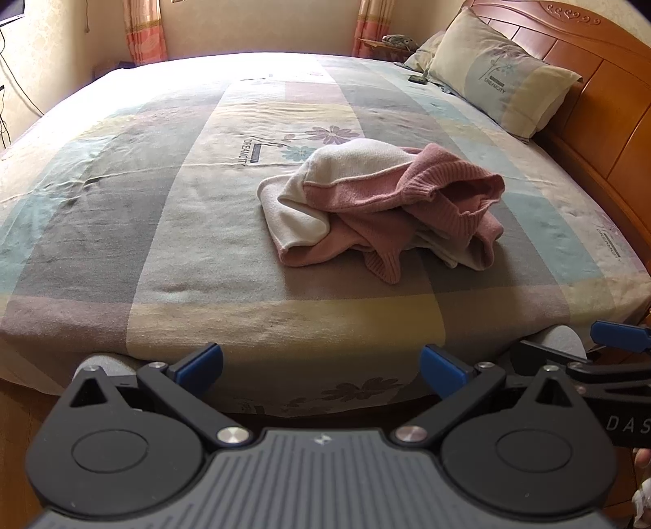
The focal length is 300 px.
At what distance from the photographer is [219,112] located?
60.9 cm

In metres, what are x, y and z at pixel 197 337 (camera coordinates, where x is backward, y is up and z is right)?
(-0.273, -0.060, -0.122)

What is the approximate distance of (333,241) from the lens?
34.1 centimetres

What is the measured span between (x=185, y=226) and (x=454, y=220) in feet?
1.035

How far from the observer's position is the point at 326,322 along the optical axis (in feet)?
0.987

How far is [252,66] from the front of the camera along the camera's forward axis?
967 millimetres

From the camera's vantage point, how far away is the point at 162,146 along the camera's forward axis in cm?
49.3

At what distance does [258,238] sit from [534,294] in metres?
0.381

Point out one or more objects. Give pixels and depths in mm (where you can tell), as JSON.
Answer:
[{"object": "headboard", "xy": [602, 94]}, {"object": "pillow", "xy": [501, 90], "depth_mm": 757}, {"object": "sweater", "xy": [383, 208], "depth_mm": 291}, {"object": "bed sheet", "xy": [163, 228], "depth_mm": 357}]

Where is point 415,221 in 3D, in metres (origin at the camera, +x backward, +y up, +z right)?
(-0.315, 0.057, 0.100)

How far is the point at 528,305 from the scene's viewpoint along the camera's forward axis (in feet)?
1.115

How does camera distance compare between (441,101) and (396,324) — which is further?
(441,101)

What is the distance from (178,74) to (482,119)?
3.745 ft

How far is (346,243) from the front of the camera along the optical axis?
1.079 feet

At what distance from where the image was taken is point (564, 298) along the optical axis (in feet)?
1.159

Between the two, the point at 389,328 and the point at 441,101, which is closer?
the point at 389,328

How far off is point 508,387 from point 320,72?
3.885ft

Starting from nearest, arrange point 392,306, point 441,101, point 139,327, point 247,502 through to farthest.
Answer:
point 247,502 < point 139,327 < point 392,306 < point 441,101
